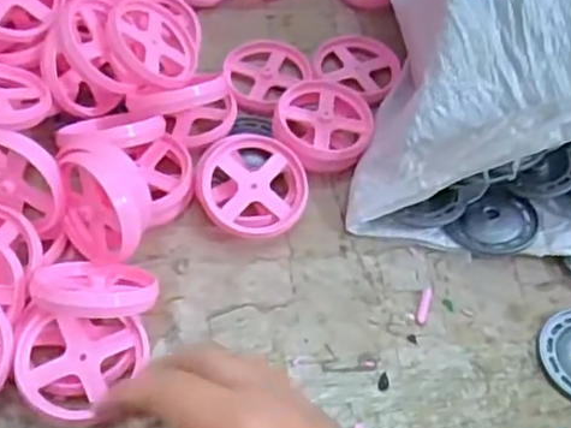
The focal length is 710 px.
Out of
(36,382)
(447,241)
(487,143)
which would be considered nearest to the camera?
(36,382)

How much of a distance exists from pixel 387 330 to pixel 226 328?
9.1cm

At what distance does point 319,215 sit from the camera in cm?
45.2

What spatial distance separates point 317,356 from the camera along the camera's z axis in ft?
1.29

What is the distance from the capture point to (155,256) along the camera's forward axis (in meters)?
0.42

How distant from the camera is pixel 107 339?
0.37 metres

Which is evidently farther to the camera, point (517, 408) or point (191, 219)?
point (191, 219)

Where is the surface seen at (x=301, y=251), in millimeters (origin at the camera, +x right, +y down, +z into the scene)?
(10, 23, 436)

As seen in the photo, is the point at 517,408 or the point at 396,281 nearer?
the point at 517,408

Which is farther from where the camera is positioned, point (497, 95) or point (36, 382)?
point (497, 95)

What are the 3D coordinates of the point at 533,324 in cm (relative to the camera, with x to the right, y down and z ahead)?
(14.3, 6.4, 41.2)

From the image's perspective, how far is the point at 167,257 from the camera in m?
0.42

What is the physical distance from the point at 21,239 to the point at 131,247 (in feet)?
0.22

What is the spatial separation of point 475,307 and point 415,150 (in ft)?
0.32

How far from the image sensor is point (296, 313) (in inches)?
16.12

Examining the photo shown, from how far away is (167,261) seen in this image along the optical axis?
16.65 inches

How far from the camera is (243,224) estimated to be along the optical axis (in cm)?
42.8

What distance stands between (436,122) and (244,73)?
16.1cm

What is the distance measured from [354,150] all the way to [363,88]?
0.235 feet

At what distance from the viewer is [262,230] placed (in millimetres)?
424

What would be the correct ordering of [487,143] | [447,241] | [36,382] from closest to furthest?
[36,382] < [487,143] < [447,241]

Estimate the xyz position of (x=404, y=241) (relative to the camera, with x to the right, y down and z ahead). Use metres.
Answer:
(0.074, 0.017, 0.443)

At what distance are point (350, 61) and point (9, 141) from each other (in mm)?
252
